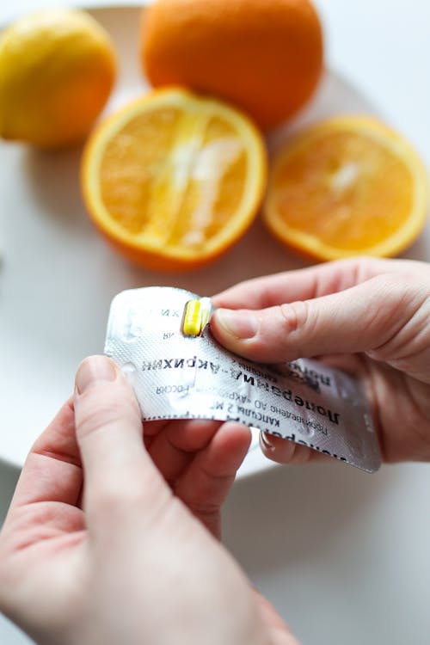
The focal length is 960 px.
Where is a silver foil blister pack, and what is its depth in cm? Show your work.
Pixel: (234, 379)
Opposite edges: (107, 325), (376, 441)
Size in the image = √((376 - 107)² + (441 - 325)²) = 293 px
True size ≈ 8.8 cm
Distance from the camera = focal length × true size / size in the image = 960 × 8.8 / 293 = 28.8 cm
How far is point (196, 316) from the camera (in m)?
0.289
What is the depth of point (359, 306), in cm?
30.6
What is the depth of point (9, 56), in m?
0.373
